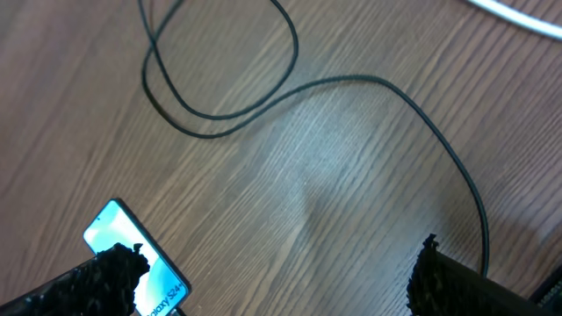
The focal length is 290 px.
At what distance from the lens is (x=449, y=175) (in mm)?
284

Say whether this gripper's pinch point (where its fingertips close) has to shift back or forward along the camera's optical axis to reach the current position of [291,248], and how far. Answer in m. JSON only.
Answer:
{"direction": "forward", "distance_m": 0.223}

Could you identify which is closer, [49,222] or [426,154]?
[426,154]

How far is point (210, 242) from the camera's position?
1.117 feet

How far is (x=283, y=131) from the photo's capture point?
327mm

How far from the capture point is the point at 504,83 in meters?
0.28

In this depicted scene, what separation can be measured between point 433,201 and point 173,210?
0.30m

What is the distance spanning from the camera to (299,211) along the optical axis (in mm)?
317

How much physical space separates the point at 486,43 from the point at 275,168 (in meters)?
0.25

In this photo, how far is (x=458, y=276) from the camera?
0.07 meters

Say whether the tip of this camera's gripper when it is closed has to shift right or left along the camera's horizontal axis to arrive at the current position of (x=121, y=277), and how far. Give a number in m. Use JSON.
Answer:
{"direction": "left", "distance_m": 0.046}

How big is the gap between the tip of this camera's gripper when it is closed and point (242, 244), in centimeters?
24.9

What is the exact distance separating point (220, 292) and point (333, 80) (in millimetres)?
277

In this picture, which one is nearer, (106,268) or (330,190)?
(106,268)

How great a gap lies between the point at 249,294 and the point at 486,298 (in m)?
0.30

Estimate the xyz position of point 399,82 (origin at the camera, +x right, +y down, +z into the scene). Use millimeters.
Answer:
(127, -78, 300)

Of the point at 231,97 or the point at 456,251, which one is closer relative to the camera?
the point at 456,251

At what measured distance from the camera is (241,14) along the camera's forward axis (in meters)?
0.35

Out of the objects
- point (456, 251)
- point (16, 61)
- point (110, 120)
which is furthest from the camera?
point (16, 61)

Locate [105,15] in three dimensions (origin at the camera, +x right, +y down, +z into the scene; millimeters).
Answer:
(-243, -200, 398)

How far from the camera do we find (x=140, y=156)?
0.37 meters

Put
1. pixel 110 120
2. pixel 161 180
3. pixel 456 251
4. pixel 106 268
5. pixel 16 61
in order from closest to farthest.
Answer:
1. pixel 106 268
2. pixel 456 251
3. pixel 161 180
4. pixel 110 120
5. pixel 16 61

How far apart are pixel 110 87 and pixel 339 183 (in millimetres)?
332

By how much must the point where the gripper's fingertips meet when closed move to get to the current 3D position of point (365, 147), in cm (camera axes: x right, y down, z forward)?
(9.3, -4.4, 20.9)

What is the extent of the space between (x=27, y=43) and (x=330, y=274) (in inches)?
21.53

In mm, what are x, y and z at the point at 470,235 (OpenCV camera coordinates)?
(188, 77, 276)

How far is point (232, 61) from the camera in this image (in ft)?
1.14
